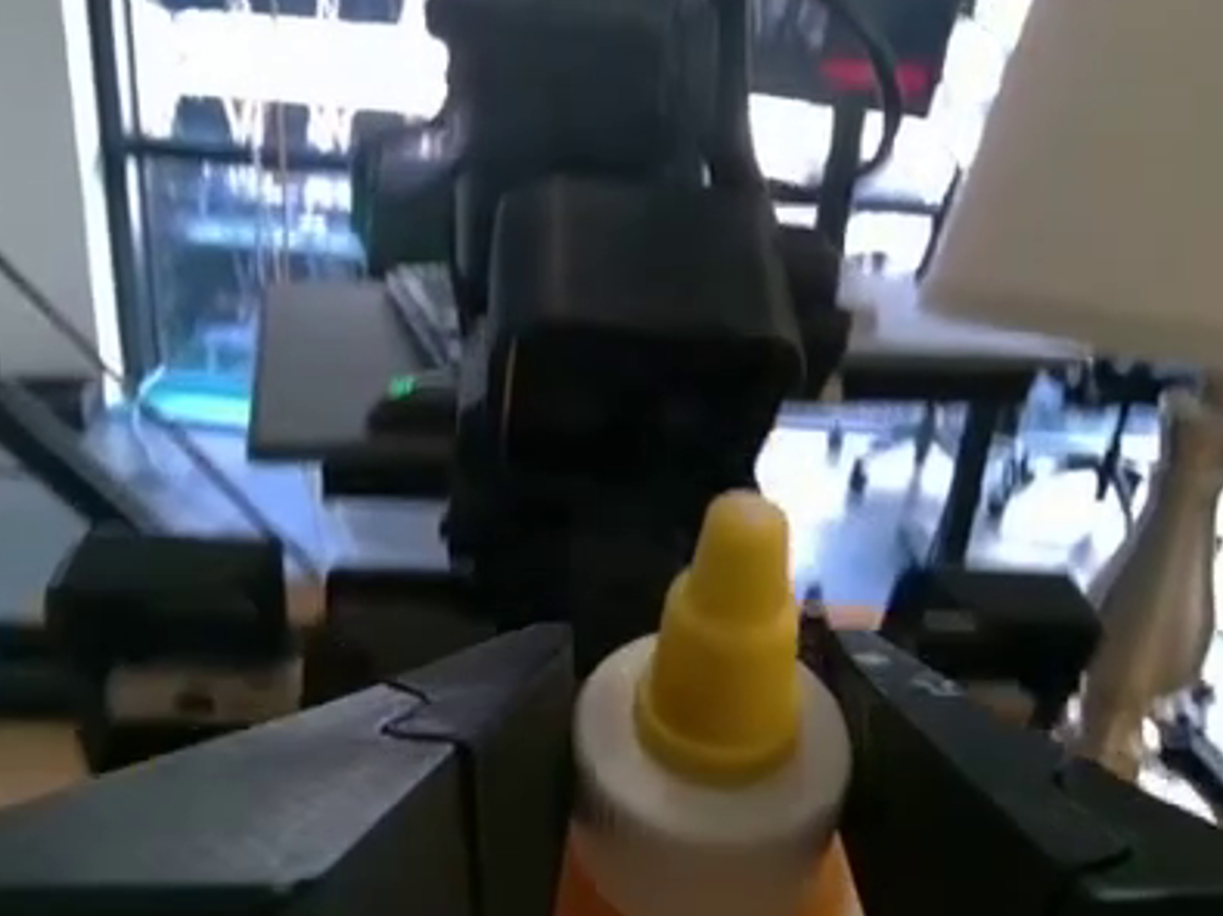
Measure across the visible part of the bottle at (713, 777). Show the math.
Real span: about 2.4 cm
Edge pixels: (579, 763), (841, 792)
Span in the image = sqrt((841 - 579)^2 + (792 - 763)^2) = 264 px
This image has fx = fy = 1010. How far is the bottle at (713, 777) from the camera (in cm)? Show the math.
Distance = focal length * real span / span in the image = 1010 * 2.4 / 264 = 9.2 cm
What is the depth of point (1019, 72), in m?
0.373
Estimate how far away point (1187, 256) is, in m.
0.326
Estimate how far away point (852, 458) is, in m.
3.506
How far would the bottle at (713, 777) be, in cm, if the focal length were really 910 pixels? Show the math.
Distance = focal length * real span / span in the image = 910 * 2.4 / 264 = 8.3 cm
